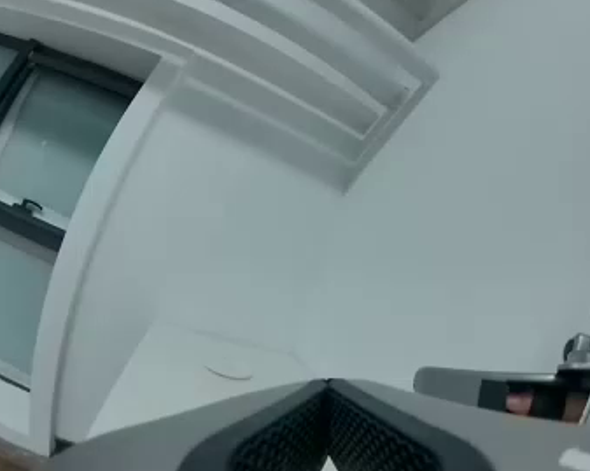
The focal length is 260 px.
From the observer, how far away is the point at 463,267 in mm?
585

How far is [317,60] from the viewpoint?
1.152m

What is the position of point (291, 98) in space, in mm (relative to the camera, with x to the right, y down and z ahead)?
(-29, -675, 1245)

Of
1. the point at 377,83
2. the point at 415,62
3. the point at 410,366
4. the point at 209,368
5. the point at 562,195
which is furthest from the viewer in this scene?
the point at 377,83

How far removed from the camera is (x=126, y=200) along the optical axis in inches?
38.09

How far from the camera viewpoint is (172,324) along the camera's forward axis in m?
0.972

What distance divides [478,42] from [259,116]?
100.5 centimetres

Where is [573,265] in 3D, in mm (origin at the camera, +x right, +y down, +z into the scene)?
(530, 48, 343)

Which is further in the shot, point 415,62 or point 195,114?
point 195,114

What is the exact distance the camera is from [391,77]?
1047 millimetres

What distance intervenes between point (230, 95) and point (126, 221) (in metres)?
0.697

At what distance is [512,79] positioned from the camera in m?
0.612

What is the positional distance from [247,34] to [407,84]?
0.752 meters

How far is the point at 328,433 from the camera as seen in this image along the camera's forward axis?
92 millimetres

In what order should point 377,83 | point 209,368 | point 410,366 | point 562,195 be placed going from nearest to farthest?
point 562,195, point 410,366, point 209,368, point 377,83

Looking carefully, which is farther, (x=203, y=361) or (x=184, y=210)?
(x=184, y=210)

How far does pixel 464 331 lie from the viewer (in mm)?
510

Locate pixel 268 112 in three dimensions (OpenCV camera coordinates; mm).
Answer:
(-131, -574, 1198)

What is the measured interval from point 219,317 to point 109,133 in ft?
3.575

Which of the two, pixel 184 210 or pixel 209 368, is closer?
pixel 209 368

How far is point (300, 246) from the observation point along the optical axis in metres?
1.184

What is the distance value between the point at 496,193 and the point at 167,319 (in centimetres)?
117.9

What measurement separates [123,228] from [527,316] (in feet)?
4.172
